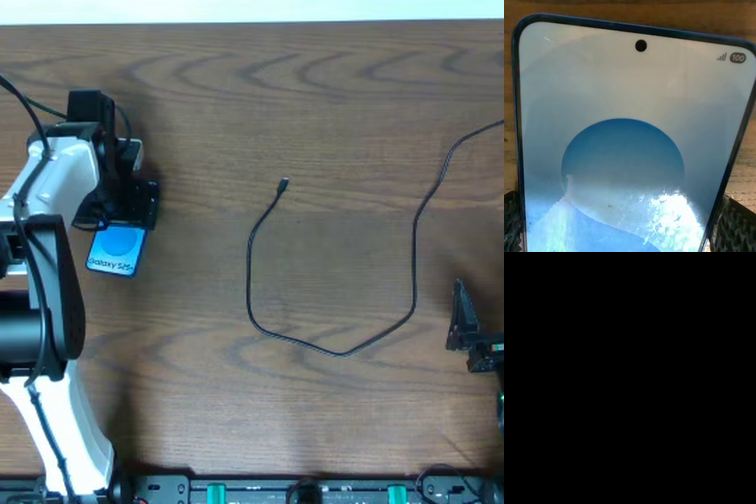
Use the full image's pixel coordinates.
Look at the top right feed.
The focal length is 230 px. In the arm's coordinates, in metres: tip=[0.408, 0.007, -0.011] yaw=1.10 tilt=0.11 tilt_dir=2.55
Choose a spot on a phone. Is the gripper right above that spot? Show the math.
Phone: at (632, 105)
Spot straight below the gripper: (617, 206)
Offset right in the image ≈ 0.005 m
Offset up in the image ≈ 0.045 m
Image right, in the arm's axes = (cos(yaw), sin(yaw)) = (cos(1.10), sin(1.10)) = (0.454, 0.891)
Image up, in the arm's axes = (-sin(yaw), cos(yaw)) = (-0.891, 0.454)
Move = offset right × image right + offset up × image up = 0.005 × (0.454, 0.891) + 0.045 × (-0.891, 0.454) = (-0.038, 0.025) m
New position = tip + move = (0.408, 0.007) + (-0.038, 0.025) = (0.370, 0.032) m
Length of the move = √((-0.038)² + 0.025²) = 0.045 m
Lined up (within 0.02 m)? 0.045 ≥ 0.02, so no
